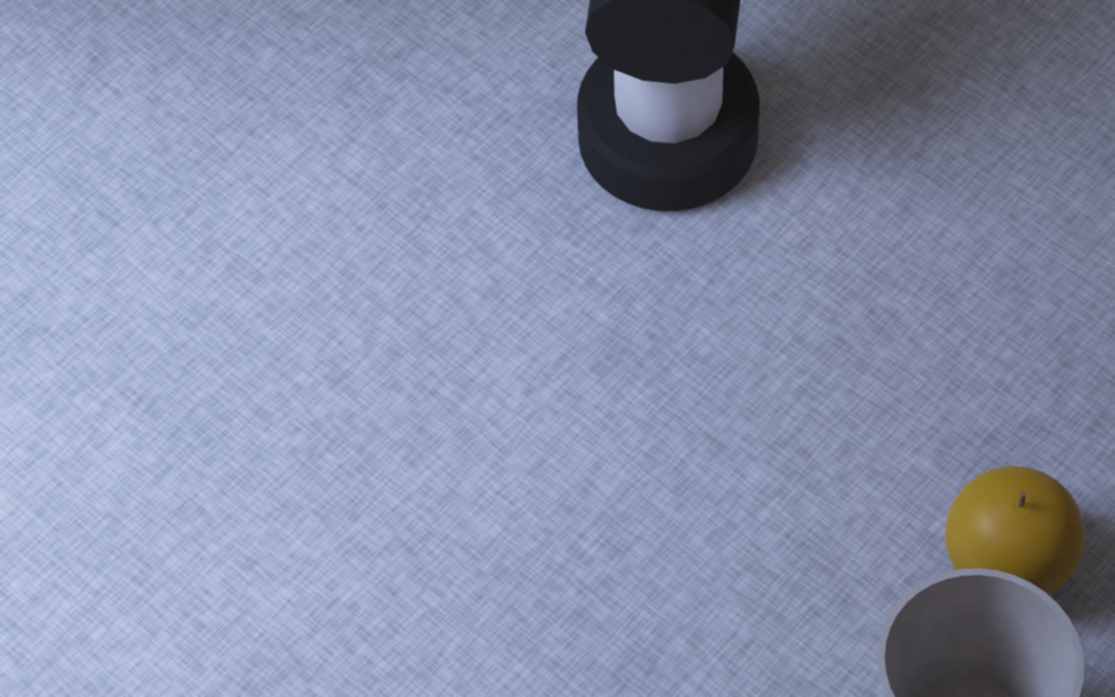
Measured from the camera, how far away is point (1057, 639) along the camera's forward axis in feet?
4.06

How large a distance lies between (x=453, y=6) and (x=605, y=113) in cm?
12.4

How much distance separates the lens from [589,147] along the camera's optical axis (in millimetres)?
1417

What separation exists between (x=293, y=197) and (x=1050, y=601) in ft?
1.40

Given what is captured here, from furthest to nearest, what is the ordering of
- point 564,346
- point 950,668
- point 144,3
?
point 144,3, point 564,346, point 950,668

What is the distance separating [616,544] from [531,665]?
0.228 feet

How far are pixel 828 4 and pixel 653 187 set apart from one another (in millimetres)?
154

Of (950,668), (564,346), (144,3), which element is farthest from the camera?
(144,3)

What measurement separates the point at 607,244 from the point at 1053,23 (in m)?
0.25

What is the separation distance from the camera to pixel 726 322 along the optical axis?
4.582 feet

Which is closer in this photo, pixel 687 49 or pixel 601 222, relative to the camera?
pixel 687 49

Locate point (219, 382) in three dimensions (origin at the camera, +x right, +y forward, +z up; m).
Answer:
(-0.157, 1.388, -0.016)

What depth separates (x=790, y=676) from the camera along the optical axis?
130.4 cm

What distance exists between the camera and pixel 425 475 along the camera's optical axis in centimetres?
136.0

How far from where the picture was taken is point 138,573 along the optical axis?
1339mm

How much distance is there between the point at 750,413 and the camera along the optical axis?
1.37 m

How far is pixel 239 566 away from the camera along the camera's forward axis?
133.9cm

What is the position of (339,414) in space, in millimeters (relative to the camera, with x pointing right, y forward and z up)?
(-101, 1378, -30)

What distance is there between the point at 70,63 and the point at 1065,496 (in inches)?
21.27

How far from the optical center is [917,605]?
1.24m

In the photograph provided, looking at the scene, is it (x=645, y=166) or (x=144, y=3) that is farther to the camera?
(x=144, y=3)

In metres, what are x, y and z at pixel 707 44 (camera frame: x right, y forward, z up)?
(0.066, 1.318, 0.134)
